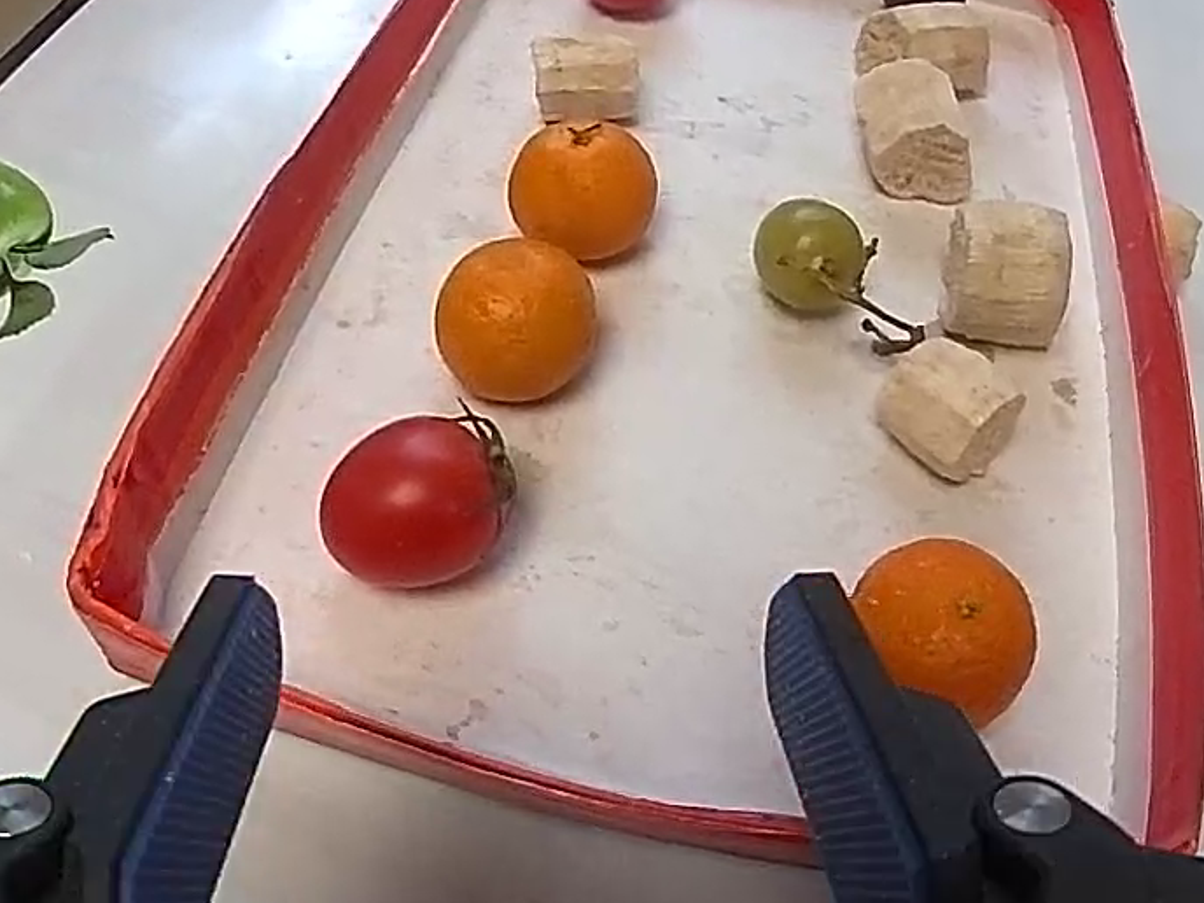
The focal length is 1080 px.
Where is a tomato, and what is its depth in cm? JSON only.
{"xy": [413, 503], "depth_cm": 18.9}
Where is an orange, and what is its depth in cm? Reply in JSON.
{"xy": [947, 622], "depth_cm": 16.6}
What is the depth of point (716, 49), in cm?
32.1
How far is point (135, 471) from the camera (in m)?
0.195
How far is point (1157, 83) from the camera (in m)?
0.319
